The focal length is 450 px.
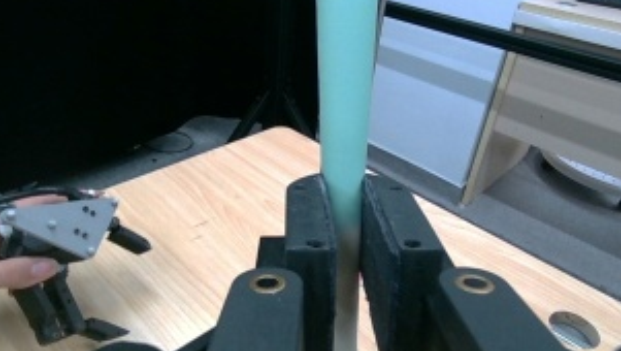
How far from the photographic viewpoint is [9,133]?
1.28 meters

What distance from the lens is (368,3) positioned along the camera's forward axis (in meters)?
0.08

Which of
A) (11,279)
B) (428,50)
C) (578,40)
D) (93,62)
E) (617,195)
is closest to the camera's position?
(11,279)

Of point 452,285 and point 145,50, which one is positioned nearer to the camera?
point 452,285

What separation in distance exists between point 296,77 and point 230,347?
6.006 feet

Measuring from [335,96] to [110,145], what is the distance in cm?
162.6

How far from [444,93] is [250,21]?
2.619 feet

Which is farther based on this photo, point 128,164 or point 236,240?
point 128,164

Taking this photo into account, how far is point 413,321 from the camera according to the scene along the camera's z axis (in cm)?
7.8

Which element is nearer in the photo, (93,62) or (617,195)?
(93,62)

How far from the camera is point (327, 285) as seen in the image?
0.251ft

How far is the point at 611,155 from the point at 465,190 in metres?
0.50

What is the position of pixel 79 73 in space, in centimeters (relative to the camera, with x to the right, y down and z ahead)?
(-70.7, -31.2, 136.3)

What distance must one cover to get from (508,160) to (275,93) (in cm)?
102.7

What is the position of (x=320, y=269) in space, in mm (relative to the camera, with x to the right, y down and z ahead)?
(2, 16, 76)

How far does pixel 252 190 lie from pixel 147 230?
0.16 metres

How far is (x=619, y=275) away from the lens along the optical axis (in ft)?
4.85

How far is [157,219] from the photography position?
57.7 centimetres

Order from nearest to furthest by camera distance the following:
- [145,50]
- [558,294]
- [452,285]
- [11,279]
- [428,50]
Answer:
[452,285] → [11,279] → [558,294] → [145,50] → [428,50]

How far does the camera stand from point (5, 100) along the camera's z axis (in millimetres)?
1238

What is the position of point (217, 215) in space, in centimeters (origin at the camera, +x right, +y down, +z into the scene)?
(-12.3, 5.4, 59.5)

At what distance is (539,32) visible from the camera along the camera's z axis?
4.414 ft

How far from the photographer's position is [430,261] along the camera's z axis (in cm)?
7.5
